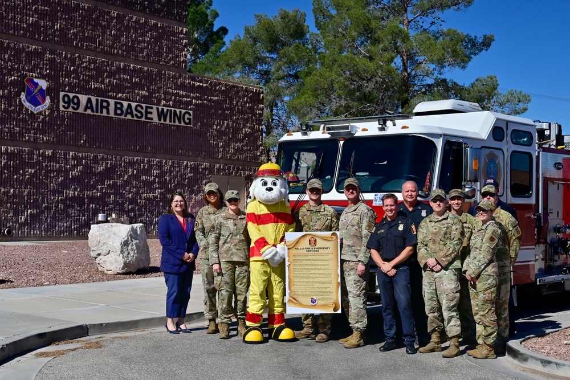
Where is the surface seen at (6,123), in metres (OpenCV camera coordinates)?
(-9.10, -2.18, 23.12)

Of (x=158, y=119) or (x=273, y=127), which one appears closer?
(x=158, y=119)

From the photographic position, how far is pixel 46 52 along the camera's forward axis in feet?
79.0

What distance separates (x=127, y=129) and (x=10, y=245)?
6893 mm

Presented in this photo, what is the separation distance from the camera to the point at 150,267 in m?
17.2

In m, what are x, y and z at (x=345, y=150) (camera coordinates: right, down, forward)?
(0.86, -0.57, 10.02)

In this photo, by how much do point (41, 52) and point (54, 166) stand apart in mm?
3880

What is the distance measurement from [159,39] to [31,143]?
6.69m

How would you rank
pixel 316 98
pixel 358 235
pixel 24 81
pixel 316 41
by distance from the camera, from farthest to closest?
pixel 316 41
pixel 316 98
pixel 24 81
pixel 358 235

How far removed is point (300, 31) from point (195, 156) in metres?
18.8

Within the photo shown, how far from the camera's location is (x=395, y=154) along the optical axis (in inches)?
375

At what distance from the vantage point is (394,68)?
104 feet

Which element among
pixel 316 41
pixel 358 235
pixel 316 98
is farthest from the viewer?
pixel 316 41

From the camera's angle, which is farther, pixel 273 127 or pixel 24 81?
pixel 273 127

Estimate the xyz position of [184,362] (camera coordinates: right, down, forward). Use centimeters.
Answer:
(-108, 187, 766)

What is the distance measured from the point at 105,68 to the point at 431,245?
792 inches

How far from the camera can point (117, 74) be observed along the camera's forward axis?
85.4 ft

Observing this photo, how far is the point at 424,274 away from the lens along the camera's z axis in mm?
8102

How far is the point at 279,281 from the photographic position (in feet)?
28.5

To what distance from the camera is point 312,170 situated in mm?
10273

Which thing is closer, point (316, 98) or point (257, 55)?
point (316, 98)

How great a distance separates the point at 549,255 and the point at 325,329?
4.38m

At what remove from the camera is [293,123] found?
4191 centimetres
